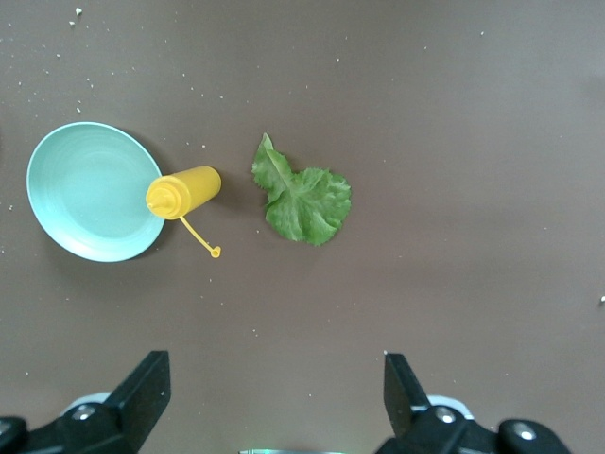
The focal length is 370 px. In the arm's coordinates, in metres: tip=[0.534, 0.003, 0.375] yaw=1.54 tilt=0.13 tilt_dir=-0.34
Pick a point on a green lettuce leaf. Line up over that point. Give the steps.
Green lettuce leaf: pixel (303, 199)
Going straight down, the gripper lands at: (304, 209)
Offset right in the image ≈ -0.001 m
Offset up in the image ≈ 0.014 m
Image right, in the arm's axes = (cos(yaw), sin(yaw)) = (cos(1.54), sin(1.54)) = (0.031, 1.000)
Image up, in the arm's axes = (-sin(yaw), cos(yaw)) = (-1.000, 0.031)
Move = offset right × image right + offset up × image up = -0.001 × (0.031, 1.000) + 0.014 × (-1.000, 0.031) = (-0.014, -0.001) m
New position = tip + move = (0.534, 0.003) + (-0.014, -0.001) = (0.520, 0.002) m
Distance to move = √((-0.014)² + (-0.001)²) = 0.014 m
Already lined up (within 0.02 m)? 0.014 < 0.02, so yes
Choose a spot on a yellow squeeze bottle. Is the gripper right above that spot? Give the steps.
Yellow squeeze bottle: pixel (184, 193)
Going straight down, the gripper lands at: (304, 209)
Offset right in the image ≈ -0.124 m
Offset up in the image ≈ 0.042 m
Image right, in the arm's axes = (cos(yaw), sin(yaw)) = (cos(1.54), sin(1.54)) = (0.031, 1.000)
Image up, in the arm's axes = (-sin(yaw), cos(yaw)) = (-1.000, 0.031)
Move = offset right × image right + offset up × image up = -0.124 × (0.031, 1.000) + 0.042 × (-1.000, 0.031) = (-0.046, -0.123) m
New position = tip + move = (0.534, 0.003) + (-0.046, -0.123) = (0.488, -0.120) m
Distance to move = √((-0.046)² + (-0.123)²) = 0.131 m
Lined up (within 0.02 m)? 0.131 ≥ 0.02, so no
